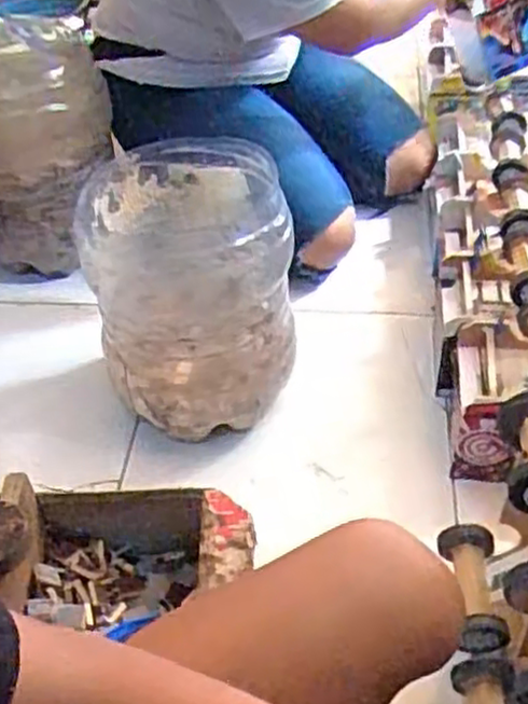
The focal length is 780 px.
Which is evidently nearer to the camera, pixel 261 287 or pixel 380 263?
pixel 261 287

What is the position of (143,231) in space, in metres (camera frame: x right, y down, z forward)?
(-0.151, -0.152, 0.986)

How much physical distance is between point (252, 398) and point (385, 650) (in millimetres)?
488

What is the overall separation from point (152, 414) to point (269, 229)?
28.0 centimetres

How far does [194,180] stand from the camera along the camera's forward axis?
0.961 meters

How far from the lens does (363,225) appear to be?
4.076 ft

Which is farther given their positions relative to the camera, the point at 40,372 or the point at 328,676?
the point at 40,372

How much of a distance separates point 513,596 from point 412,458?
47.9 cm

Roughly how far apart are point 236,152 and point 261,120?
26.5 cm

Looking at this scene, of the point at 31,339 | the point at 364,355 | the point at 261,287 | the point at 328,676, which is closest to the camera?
the point at 328,676

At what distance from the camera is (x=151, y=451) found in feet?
3.186

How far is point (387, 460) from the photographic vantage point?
3.170 feet

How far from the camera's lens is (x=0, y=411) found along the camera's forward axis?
3.404ft

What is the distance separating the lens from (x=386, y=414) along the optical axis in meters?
1.009

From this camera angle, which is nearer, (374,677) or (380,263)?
(374,677)

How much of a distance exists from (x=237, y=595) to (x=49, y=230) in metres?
0.842

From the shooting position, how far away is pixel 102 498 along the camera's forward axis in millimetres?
699

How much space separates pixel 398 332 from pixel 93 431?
445 millimetres

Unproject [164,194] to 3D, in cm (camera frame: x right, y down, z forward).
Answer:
(-12.0, -18.9, 94.4)

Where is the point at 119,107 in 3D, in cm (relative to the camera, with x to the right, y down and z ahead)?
(-22.4, -37.7, 121.2)

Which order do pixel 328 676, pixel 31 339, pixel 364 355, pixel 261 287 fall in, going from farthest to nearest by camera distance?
pixel 31 339 → pixel 364 355 → pixel 261 287 → pixel 328 676

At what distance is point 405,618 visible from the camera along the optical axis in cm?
45.2

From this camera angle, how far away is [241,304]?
88.3cm
